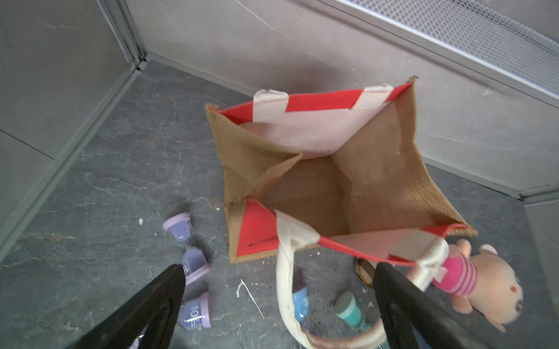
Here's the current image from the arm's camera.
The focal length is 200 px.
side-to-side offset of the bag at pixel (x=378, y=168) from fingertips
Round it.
6 in right

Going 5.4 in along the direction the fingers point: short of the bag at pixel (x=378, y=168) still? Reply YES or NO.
YES

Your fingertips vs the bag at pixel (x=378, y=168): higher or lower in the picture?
lower

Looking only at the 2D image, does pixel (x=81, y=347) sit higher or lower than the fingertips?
lower

